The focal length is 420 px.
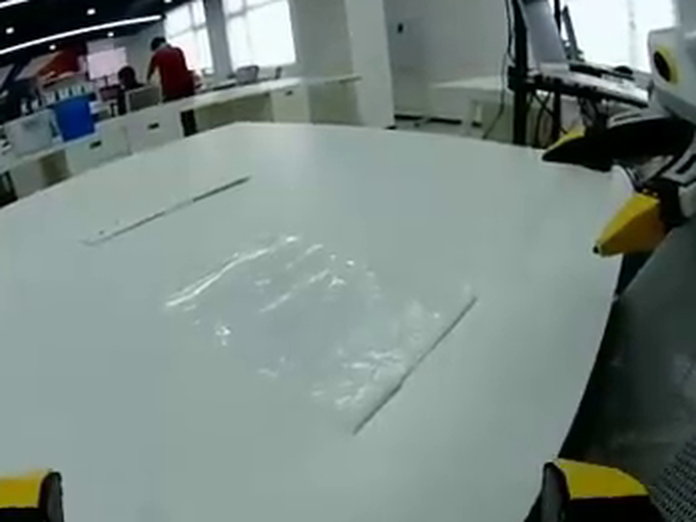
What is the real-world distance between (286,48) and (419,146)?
505.3 cm

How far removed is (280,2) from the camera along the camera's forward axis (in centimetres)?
486.7

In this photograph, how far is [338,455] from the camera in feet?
0.70

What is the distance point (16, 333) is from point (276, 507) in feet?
1.11

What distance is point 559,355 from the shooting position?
0.884 feet

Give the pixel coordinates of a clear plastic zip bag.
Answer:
[322, 317]

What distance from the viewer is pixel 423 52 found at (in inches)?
183.19

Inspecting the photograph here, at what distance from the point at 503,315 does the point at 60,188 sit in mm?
1067

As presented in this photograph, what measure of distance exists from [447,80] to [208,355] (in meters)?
5.03

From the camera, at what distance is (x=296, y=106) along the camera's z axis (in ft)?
10.34

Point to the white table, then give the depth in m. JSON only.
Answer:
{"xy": [50, 339], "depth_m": 0.320}

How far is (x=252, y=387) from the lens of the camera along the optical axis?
0.27 metres

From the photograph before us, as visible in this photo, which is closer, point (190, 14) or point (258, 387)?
point (258, 387)

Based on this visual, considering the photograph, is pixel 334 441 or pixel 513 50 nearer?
pixel 334 441

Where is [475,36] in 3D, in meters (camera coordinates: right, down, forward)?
(1.515, -2.552, 4.190)

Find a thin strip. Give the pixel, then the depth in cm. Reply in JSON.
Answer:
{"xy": [168, 210], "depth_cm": 60.9}

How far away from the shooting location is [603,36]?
10.585ft

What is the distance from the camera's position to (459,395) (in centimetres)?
24.9

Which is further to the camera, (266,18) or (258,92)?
(266,18)

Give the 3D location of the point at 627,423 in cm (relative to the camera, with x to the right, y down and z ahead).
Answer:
(18.7, 10.2, 21.8)
